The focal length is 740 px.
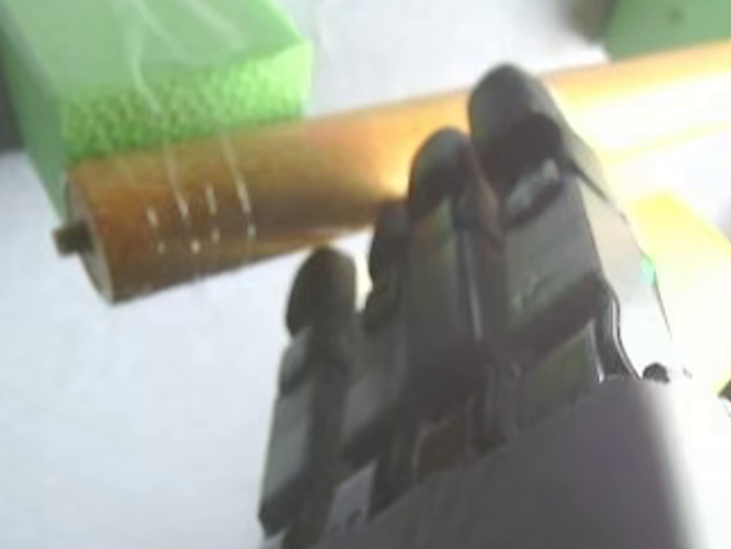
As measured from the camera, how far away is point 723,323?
40.4cm

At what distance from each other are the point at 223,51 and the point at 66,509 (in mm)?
278

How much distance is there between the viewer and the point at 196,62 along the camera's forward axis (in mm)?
152

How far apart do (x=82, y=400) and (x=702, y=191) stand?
0.389 m

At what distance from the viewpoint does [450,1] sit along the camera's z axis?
0.279 metres

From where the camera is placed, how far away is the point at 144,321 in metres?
0.296

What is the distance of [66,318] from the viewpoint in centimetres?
27.4

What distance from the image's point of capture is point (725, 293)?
0.408m

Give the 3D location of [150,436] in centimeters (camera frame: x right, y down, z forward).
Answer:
(-10.4, 7.8, 35.0)

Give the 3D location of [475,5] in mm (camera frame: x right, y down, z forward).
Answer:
(39, -94, 286)

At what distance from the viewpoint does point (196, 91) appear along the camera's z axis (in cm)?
15.2

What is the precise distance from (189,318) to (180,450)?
96 millimetres

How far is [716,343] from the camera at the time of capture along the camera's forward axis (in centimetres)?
40.7

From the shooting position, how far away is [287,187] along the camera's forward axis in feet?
0.494

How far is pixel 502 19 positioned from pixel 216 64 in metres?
0.173

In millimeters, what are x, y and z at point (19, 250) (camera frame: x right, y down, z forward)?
(-114, -8, 247)

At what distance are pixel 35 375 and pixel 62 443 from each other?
0.049 meters
